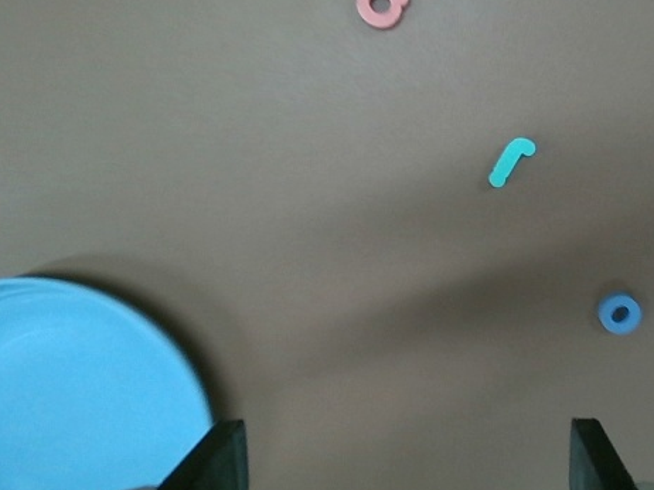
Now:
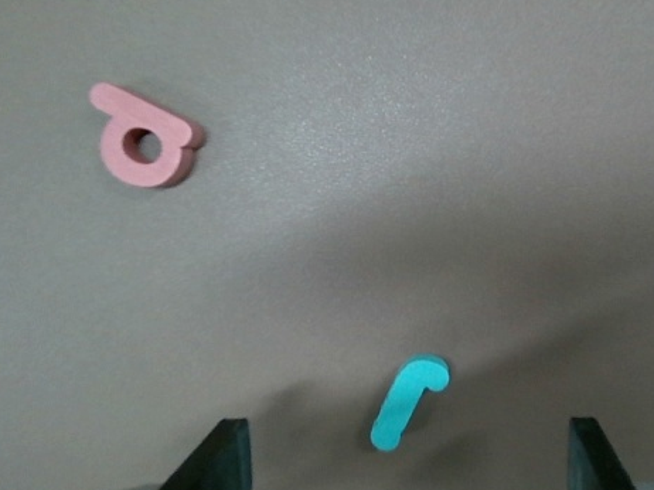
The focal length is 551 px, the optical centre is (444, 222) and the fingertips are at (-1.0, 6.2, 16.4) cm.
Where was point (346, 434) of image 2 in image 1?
[474, 177]
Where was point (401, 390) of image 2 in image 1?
[508, 153]
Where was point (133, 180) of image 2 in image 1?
[373, 23]
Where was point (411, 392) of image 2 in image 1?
[514, 155]
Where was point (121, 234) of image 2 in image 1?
[360, 55]
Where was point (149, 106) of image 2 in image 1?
out of view
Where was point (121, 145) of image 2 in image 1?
[368, 1]
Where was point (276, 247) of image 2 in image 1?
[445, 69]
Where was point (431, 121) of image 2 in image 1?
[538, 4]
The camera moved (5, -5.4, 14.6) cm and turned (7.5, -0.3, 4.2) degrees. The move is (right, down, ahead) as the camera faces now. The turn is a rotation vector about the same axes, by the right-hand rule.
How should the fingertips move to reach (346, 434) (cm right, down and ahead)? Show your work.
Same point in image 1: (474, 177)
Lens distortion: small
Corrected for the turn = (474, 177) rotated by (-7.5, 0.3, -4.2) degrees = (476, 247)
Disparity in y = 247 - 434 = -187 px
Pixels from centre = 247 - 222 = 25 px
Depth = (focal length * move down - pixels from centre * move ahead) / disparity = (551 * (-5.4) - 25 * 14.6) / (-187) = (-2975.4 - 365) / (-187) = -3340.4 / (-187) = 17.9 cm
Right of the camera = (x - centre x) * depth / focal length = (346 - 444) * 17.9 / 551 = -3.2 cm
Down from the camera = (y - centre y) * depth / focal length = (434 - 222) * 17.9 / 551 = 6.9 cm
Offset = (right, down, depth) - fingertips = (-3.2, 6.9, 17.9) - (-1.0, 6.2, 16.4) = (-2.2, 0.7, 1.5) cm
Is that point where the fingertips would close? maybe
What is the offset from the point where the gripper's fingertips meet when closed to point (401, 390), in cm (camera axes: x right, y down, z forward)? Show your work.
Same point in image 1: (508, 153)
Lens distortion: small
Corrected for the turn = (508, 153) rotated by (-7.5, 0.3, -4.2) degrees = (508, 221)
Disparity in y = 221 - 390 = -169 px
Pixels from centre = 221 - 222 = -1 px
Depth = (focal length * move down - pixels from centre * move ahead) / disparity = (551 * (-5.4) - (-1) * 14.6) / (-169) = (-2975.4 - (-14.6)) / (-169) = -2960.8 / (-169) = 17.5 cm
Right of the camera = (x - centre x) * depth / focal length = (401 - 444) * 17.5 / 551 = -1.4 cm
Down from the camera = (y - centre y) * depth / focal length = (390 - 222) * 17.5 / 551 = 5.3 cm
Offset = (right, down, depth) - fingertips = (-1.4, 5.3, 17.5) - (-1.0, 6.2, 16.4) = (-0.4, -0.9, 1.1) cm
Is that point where the fingertips would close? maybe
